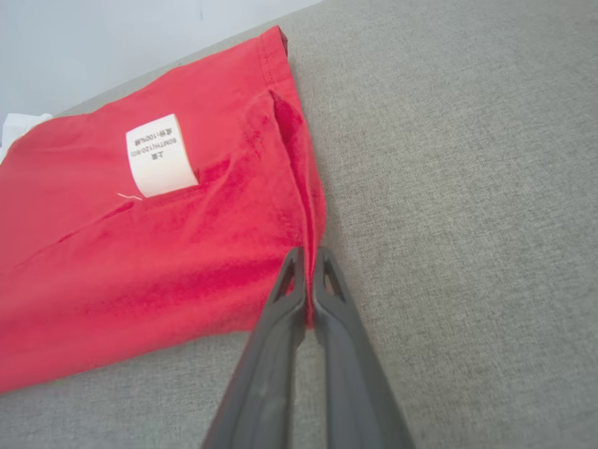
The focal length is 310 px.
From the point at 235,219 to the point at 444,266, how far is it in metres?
0.10

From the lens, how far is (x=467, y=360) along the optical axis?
9.7cm

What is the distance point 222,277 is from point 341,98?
12.4 cm

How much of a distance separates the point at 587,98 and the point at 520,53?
48mm

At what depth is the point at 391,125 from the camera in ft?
0.53

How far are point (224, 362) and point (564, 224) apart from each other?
0.473 feet

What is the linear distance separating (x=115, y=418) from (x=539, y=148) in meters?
0.21

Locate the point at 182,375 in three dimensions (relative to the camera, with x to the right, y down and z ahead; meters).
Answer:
(-0.049, 0.063, 0.128)

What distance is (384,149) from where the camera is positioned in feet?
0.50

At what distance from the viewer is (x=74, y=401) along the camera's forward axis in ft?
0.45

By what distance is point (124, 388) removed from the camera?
0.432 feet

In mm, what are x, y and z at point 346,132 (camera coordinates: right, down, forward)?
(26, -50, 168)

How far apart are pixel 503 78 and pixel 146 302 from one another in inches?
8.28

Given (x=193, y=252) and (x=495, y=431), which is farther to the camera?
(x=193, y=252)

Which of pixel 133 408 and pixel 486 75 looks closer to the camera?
pixel 133 408

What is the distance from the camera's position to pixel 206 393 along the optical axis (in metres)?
0.12

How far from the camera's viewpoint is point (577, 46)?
0.508 ft

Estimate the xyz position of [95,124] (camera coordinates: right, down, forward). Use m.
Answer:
(-0.152, -0.075, 0.243)

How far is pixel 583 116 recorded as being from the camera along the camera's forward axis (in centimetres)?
12.9

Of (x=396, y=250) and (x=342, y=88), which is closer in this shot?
(x=396, y=250)

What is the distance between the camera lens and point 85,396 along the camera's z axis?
13.5 cm

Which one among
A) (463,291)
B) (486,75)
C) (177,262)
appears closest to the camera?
(463,291)

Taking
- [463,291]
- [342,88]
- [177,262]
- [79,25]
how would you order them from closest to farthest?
[463,291] < [177,262] < [342,88] < [79,25]
